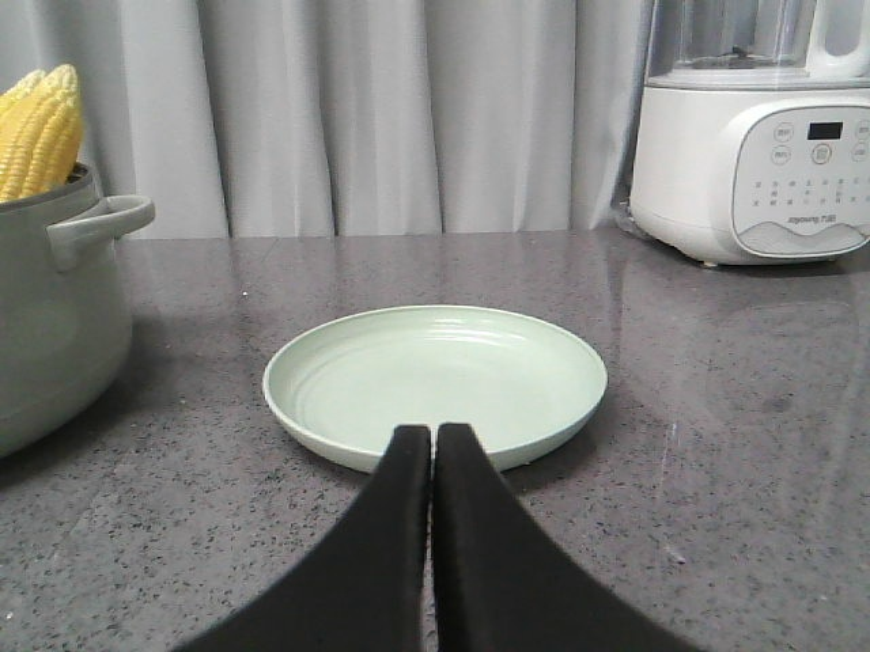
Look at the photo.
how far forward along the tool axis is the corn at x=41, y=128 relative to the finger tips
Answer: 30 centimeters
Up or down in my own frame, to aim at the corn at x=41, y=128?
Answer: Up
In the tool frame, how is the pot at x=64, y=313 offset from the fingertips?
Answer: Left: 19 centimeters, down: 6 centimeters and forward: 23 centimeters
